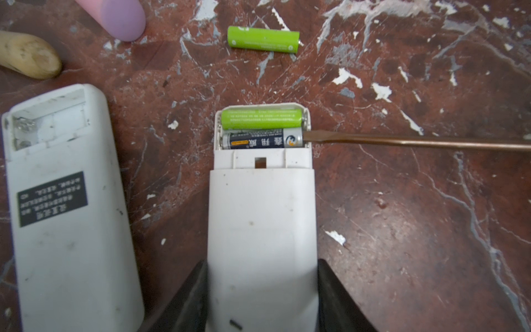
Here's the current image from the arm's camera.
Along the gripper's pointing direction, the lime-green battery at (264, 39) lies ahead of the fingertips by 2.7 in.
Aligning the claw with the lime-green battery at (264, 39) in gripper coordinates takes 0.1 in right and 4.0 in up.
